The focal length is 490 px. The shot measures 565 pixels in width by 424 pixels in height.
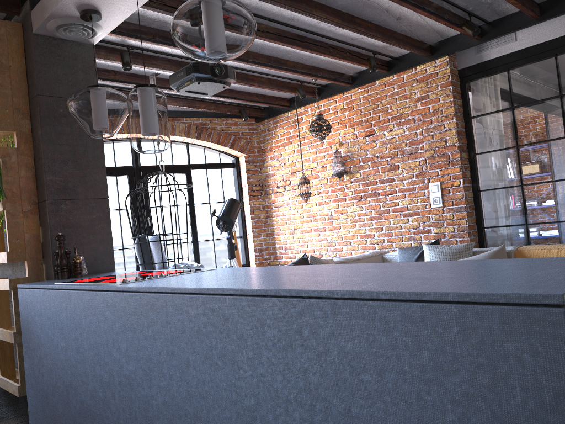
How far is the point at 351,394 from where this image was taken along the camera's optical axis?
113 centimetres

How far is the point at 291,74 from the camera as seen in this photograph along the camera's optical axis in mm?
5476

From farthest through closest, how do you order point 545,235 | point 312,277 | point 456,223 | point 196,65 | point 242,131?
point 242,131 > point 456,223 > point 545,235 > point 196,65 > point 312,277

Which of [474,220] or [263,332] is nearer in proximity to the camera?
[263,332]

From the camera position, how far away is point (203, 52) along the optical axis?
2.02 meters

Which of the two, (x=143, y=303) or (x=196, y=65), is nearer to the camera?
(x=143, y=303)

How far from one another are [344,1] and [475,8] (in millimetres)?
1252

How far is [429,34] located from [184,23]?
3.45 m

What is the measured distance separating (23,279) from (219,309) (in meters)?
2.16

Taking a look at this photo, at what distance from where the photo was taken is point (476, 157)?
4967 millimetres

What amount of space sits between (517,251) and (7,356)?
4059 millimetres

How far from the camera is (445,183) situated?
197 inches

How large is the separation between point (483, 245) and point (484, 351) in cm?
438

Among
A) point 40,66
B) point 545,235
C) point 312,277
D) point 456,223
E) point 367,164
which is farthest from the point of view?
point 367,164

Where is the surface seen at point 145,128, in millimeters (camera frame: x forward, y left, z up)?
(2393, 671, 424)

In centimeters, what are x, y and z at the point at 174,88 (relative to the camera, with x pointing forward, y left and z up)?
(388, 86, 100)

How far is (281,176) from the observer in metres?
6.71

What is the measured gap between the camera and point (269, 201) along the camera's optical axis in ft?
22.7

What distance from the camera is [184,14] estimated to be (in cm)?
194

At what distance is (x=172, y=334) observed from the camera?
1.68 m

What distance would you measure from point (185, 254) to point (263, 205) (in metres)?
37.7

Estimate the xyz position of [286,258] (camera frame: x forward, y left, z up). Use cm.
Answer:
(672, -6, -60)
